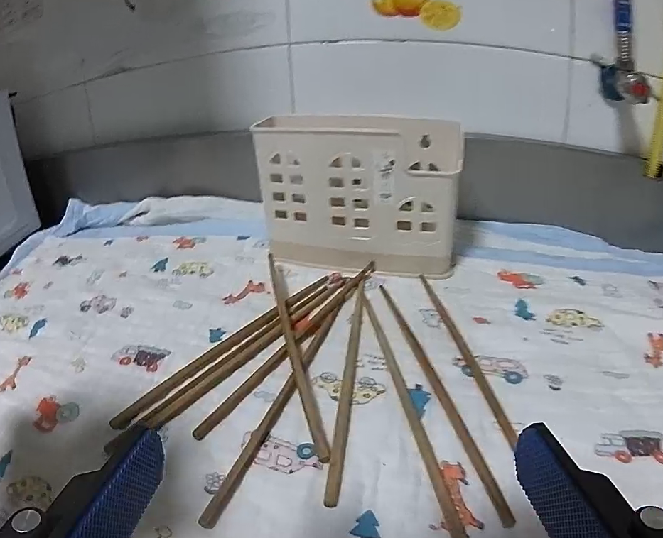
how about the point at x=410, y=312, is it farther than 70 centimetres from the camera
no

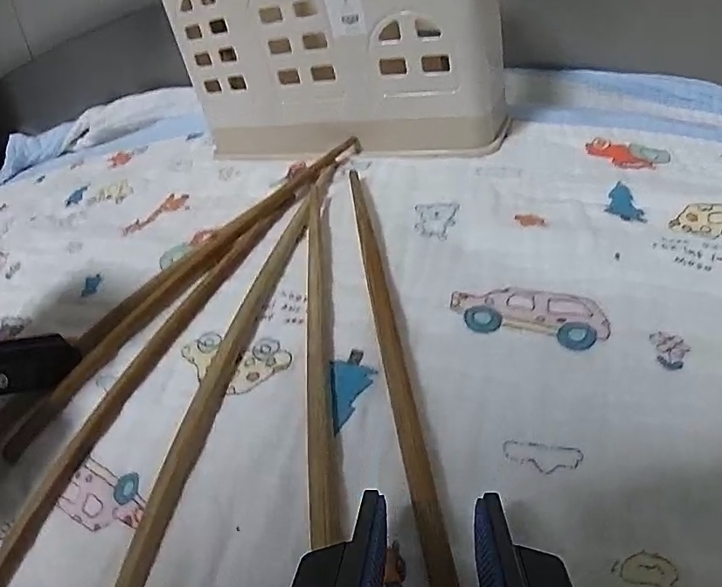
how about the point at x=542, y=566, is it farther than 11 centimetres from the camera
no

